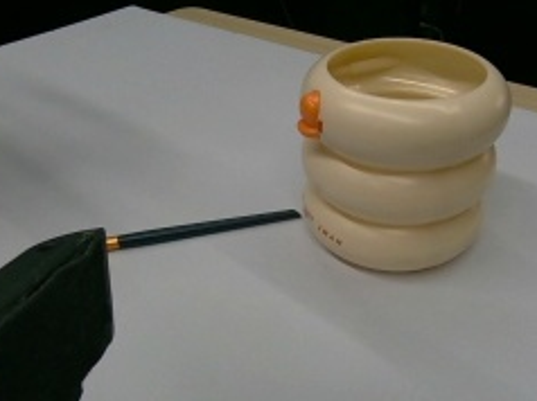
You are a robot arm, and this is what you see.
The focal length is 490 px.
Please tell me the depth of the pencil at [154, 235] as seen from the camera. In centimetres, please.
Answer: 29.0 cm
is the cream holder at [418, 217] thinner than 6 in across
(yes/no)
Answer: yes
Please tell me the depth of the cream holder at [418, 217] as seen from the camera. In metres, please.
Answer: 0.234 m
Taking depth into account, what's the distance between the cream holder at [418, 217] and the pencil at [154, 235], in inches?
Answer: 6.0 in
